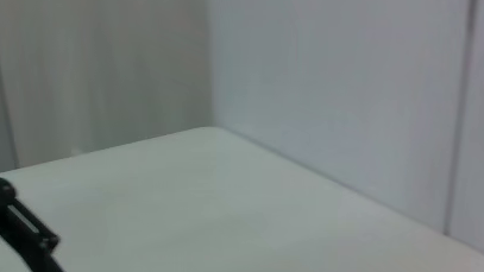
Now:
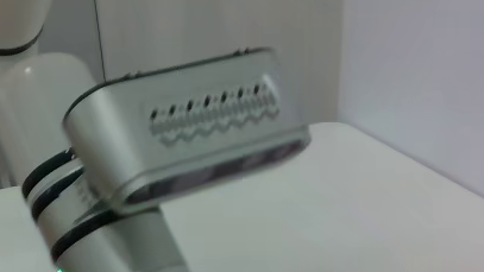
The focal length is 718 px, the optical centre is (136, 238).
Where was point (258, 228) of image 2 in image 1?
[142, 219]
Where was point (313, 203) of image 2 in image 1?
[192, 196]
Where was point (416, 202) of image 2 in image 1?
[283, 190]
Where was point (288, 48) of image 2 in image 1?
[171, 62]
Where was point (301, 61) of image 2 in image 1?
[183, 73]
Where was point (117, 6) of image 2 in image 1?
[12, 33]
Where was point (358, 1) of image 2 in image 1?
[226, 14]
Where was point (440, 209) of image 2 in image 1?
[304, 195]
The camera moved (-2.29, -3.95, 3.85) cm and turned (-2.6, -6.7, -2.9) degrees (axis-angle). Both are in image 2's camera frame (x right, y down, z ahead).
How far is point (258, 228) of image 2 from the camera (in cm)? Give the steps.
Match in image 1: (142, 219)
Lens distortion: small
Without the rotation = (142, 219) rotated by (2.6, 6.7, 2.9) degrees = (228, 189)
Parallax in y = 189 - 228 = -39 px
Pixels from centre = 189 - 238 = -49 px
Depth = (focal length * move down - pixels from centre * move ahead) / parallax = (718 * (-3.95) - (-49) * 3.85) / (-39) = (-2836.1 - (-188.65)) / (-39) = -2647.45 / (-39) = 67.9 cm
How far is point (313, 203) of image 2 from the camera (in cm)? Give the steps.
Match in image 1: (192, 196)
Lens distortion: small
Without the rotation = (192, 196) rotated by (2.6, 6.7, 2.9) degrees = (281, 167)
Parallax in y = 167 - 203 = -36 px
Pixels from centre = 167 - 238 = -71 px
Depth = (focal length * move down - pixels from centre * move ahead) / parallax = (718 * (-3.95) - (-71) * 3.85) / (-36) = (-2836.1 - (-273.35)) / (-36) = -2562.75 / (-36) = 71.2 cm
